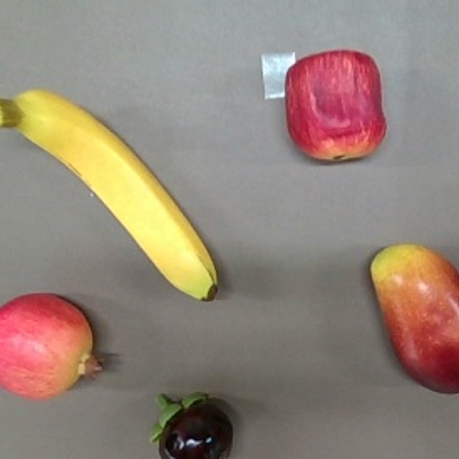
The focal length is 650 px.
| the mango-like red-and-yellow fruit at pixel (428,319) range from camera | 0.457 m |
| Euclidean distance the banana at pixel (109,190) to the round pinkish-red fruit at pixel (41,344) | 0.120 m |
| Euclidean distance the mango-like red-and-yellow fruit at pixel (428,319) to the dark mangosteen at pixel (193,436) | 0.196 m |
| the apple at pixel (335,103) width, estimated | 0.061 m |
